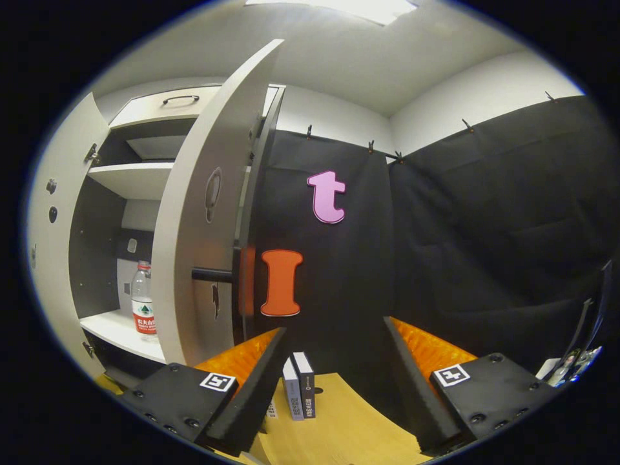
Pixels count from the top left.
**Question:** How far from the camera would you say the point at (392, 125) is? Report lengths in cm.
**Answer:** 154.7

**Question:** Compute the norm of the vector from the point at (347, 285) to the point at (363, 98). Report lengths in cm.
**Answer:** 178.8

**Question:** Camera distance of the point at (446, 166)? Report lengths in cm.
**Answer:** 72.3

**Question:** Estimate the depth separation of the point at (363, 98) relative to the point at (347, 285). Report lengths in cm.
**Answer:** 60.7

